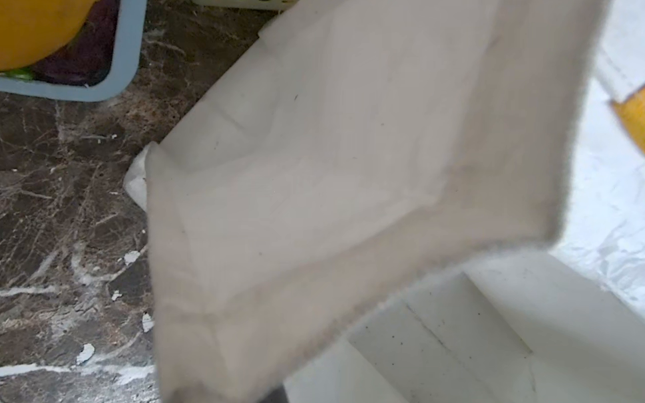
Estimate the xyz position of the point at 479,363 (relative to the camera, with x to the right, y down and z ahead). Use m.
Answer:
(0.104, 0.103, 0.350)

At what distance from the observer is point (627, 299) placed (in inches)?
7.19

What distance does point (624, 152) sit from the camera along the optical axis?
5.47 inches

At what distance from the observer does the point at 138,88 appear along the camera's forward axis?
10.15 inches

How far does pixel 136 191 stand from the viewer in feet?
0.841

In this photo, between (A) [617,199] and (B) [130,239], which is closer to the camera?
(A) [617,199]

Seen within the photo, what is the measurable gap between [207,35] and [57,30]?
0.126 metres

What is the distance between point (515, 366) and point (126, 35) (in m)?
0.329

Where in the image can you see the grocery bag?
(370, 136)

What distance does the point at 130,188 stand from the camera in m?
0.257

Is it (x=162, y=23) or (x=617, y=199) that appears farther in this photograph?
(x=162, y=23)

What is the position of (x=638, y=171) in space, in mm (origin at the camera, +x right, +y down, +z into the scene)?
(87, -9, 144)

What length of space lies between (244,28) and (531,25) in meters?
0.230

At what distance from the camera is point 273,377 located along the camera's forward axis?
0.078 m

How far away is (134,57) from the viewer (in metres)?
0.180

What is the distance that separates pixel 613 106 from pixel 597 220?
4.3 cm

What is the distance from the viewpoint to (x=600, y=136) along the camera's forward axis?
0.439 ft
